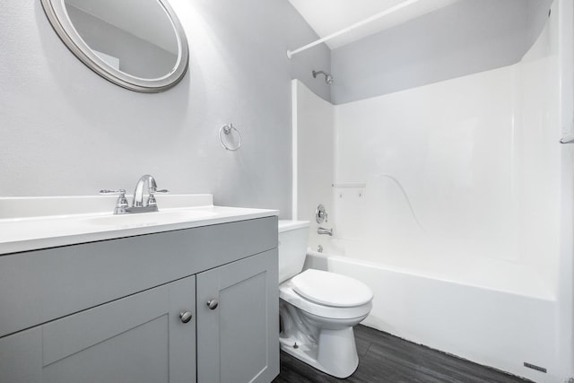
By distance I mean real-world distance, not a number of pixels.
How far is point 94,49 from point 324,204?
201 centimetres

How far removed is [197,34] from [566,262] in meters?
2.18

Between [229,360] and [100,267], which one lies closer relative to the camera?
[100,267]

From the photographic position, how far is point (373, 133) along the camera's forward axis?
7.75 feet

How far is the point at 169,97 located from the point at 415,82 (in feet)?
7.26

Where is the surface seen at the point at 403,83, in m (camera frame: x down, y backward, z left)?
(-1.08, -2.24, -1.17)

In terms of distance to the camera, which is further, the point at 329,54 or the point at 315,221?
the point at 329,54

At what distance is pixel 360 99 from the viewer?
249cm

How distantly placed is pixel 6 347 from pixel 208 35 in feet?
4.84

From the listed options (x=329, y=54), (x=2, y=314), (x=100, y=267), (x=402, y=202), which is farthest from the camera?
(x=329, y=54)

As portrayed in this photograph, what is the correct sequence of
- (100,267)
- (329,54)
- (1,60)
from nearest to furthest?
(100,267) < (1,60) < (329,54)

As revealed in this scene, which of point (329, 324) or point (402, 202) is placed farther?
point (402, 202)

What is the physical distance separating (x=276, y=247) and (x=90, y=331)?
67cm

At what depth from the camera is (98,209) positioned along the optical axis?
0.86 meters

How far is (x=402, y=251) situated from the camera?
84.4 inches

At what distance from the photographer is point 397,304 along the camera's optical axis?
1445 millimetres

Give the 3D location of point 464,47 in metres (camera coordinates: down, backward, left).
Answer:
(-1.27, -1.97, -1.56)

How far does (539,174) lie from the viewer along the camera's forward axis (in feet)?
4.83

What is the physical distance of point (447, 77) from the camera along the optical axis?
2029mm

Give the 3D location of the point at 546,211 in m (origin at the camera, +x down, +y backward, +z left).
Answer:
(0.12, -1.36, -1.59)

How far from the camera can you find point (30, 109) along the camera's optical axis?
2.41ft

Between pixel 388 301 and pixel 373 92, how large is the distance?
2036 mm

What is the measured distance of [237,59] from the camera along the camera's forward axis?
1460mm
